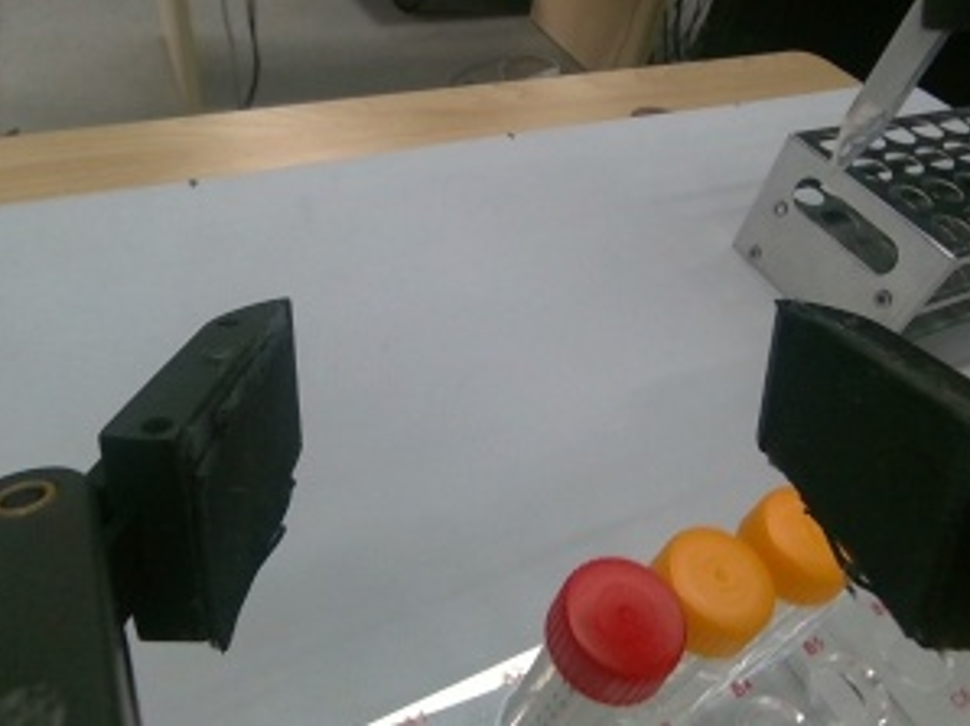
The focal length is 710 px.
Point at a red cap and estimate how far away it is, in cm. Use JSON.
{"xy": [613, 620], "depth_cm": 11.1}
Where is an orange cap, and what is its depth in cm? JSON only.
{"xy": [714, 574], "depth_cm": 12.5}
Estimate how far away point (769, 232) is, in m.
0.379
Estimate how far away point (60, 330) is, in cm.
29.8
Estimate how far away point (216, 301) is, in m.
0.323
